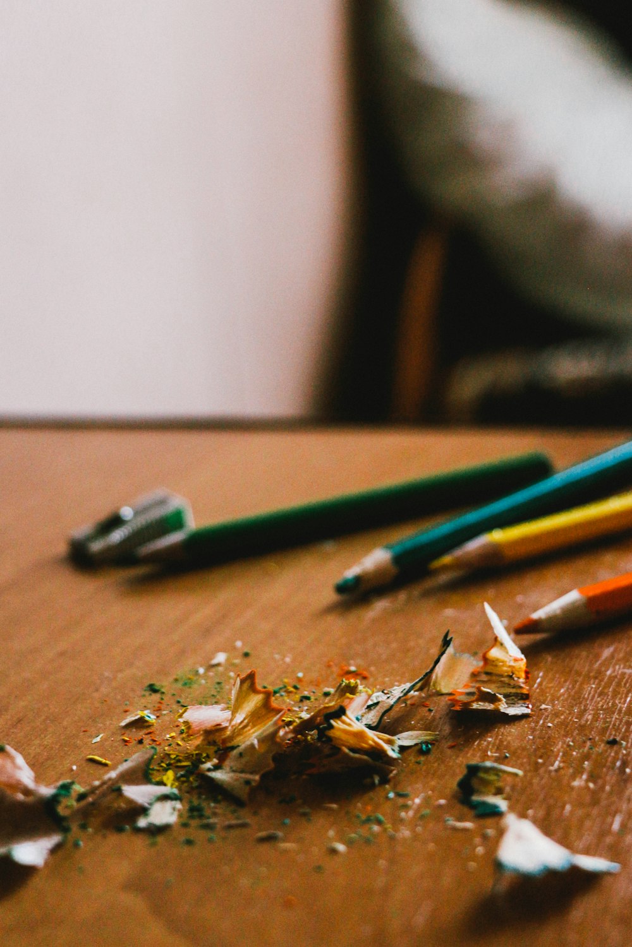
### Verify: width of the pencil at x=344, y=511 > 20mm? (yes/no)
No.

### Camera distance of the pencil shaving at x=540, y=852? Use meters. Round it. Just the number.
0.20

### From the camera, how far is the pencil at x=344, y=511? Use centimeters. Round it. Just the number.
30

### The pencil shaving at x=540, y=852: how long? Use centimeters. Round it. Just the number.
2

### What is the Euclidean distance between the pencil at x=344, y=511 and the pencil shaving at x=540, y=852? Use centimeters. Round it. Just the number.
12

